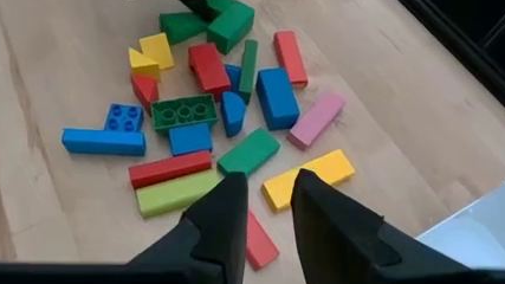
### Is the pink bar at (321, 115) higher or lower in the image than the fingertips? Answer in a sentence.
In the image, the pink bar at (321, 115) appears higher than the fingertips.

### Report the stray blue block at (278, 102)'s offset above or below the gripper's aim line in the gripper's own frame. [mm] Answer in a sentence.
Move 68 mm down.

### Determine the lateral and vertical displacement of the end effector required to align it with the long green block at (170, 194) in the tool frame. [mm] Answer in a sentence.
That's 71 mm left and 131 mm down.

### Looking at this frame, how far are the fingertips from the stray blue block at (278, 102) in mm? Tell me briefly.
About 289 mm.

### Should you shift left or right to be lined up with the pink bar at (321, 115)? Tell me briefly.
Looks like right.

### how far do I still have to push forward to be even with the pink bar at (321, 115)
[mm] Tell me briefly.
288 mm or so.

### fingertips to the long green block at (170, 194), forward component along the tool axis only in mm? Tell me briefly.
About 204 mm.

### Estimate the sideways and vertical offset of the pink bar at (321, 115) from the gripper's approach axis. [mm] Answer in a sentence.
Go 78 mm right and 86 mm down.

